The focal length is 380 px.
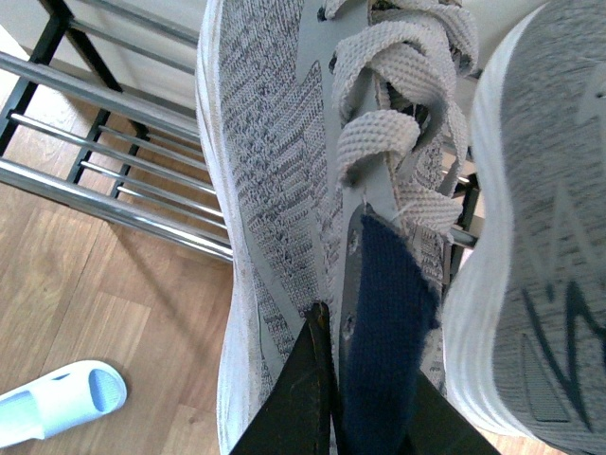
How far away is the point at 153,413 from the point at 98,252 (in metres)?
0.314

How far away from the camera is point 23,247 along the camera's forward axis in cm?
68.2

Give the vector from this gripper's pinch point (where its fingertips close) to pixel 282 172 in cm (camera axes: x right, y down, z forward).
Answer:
(-1.5, -3.8, 0.4)

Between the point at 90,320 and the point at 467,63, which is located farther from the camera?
the point at 90,320

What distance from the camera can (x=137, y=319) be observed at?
70.0cm

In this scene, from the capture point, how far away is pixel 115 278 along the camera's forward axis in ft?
2.303

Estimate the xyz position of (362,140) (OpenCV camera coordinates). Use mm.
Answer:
(10, -16, 66)

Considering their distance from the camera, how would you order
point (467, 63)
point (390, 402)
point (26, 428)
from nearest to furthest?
point (390, 402) < point (467, 63) < point (26, 428)

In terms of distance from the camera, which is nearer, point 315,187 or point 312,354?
point 312,354

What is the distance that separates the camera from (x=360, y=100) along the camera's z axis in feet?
0.241

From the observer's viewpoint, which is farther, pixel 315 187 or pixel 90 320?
pixel 90 320

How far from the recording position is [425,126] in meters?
0.078

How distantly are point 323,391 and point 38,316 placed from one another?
0.782 m

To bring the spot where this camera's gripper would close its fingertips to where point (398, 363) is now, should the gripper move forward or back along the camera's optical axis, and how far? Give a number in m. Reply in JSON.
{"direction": "back", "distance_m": 0.043}

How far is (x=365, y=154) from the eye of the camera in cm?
6.6

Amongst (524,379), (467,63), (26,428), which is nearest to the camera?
(467,63)

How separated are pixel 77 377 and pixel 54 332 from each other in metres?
0.092

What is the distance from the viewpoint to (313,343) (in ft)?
0.248

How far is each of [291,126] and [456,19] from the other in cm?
4.6

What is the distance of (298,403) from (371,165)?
0.042 metres

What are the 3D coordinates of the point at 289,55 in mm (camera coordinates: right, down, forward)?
(-4, -49, 104)

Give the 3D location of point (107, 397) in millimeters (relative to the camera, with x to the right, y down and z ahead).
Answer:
(-347, 292, 666)

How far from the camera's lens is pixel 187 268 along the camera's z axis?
0.725m

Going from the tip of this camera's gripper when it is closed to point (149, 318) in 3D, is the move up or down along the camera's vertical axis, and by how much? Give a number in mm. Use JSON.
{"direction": "down", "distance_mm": 137}

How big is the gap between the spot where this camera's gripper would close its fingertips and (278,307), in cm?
1.6

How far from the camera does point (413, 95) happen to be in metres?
0.073
